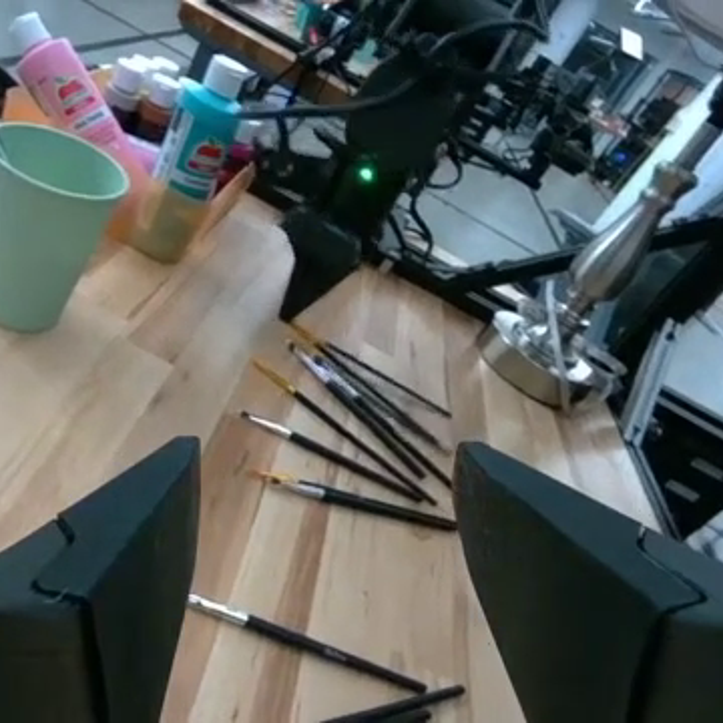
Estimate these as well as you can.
Q1. Which way must you shift to be aligned with the teal bottle at <207, 125>: left or right?
A1. Left

Q2. Teleop check — nudging the hand 20 cm forward, would it still be short of the teal bottle at <207, 125>?
A2. Yes

Q3. In the wrist camera, up or down from the end effector centerline, how far is the teal bottle at <207, 125>?
A3. Up 6.0 cm

